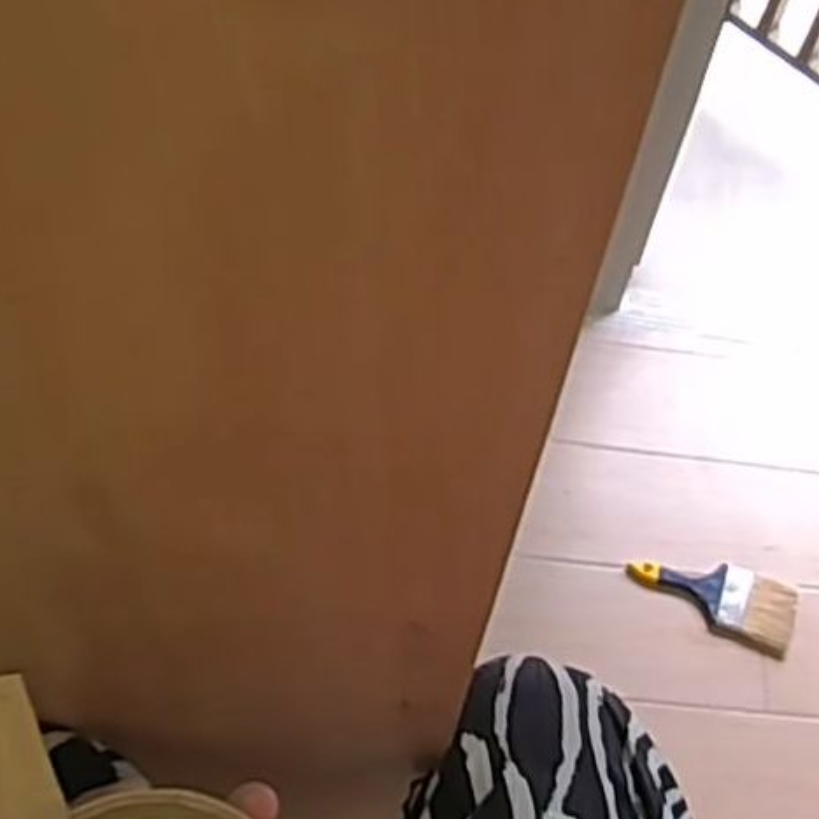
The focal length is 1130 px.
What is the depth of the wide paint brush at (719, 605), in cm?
160.2
